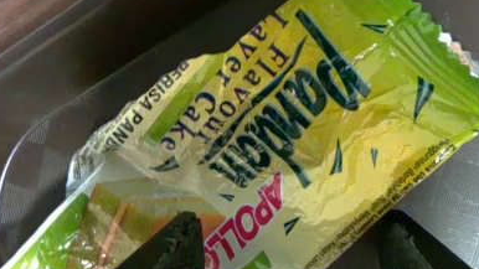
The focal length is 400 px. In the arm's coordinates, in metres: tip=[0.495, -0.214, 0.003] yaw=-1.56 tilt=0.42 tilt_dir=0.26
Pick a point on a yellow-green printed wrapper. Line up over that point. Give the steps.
Yellow-green printed wrapper: at (299, 125)
Where the gripper would land: (282, 232)
Offset right in the picture ≈ 0.004 m
Offset up in the picture ≈ 0.027 m
Picture right, in the arm's axes = (cos(yaw), sin(yaw)) = (cos(-1.56), sin(-1.56)) = (0.011, -1.000)
Picture up, in the arm's axes = (-sin(yaw), cos(yaw)) = (1.000, 0.011)
Move = offset right · picture right + offset up · picture up = 0.004 · (0.011, -1.000) + 0.027 · (1.000, 0.011) = (0.027, -0.004) m
Goal = tip + move = (0.495, -0.214) + (0.027, -0.004) = (0.522, -0.218) m
Distance to move = √(0.027² + (-0.004)²) = 0.027 m
Lined up already (within 0.02 m)? 0.027 ≥ 0.02, so no
